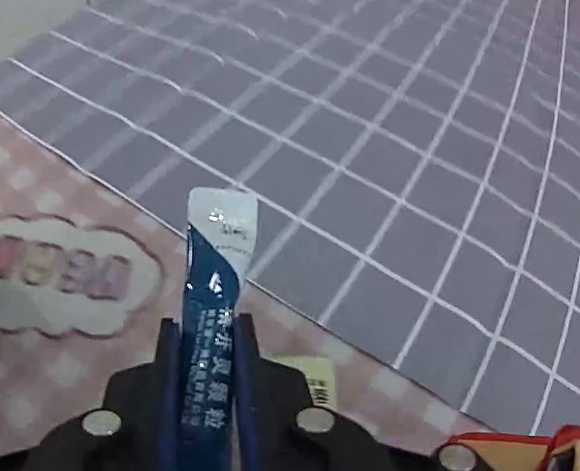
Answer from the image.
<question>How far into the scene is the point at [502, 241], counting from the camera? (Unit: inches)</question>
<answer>roughly 8.3 in</answer>
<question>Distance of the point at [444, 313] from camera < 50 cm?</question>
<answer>yes</answer>
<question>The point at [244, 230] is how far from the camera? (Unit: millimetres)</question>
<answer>roughly 146 mm</answer>
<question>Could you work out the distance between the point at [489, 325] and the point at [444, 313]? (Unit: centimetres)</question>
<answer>roughly 2.2 cm</answer>
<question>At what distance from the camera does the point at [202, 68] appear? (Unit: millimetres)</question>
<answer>roughly 265 mm</answer>
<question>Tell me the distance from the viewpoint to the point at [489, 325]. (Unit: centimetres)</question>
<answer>roughly 18.5 cm</answer>
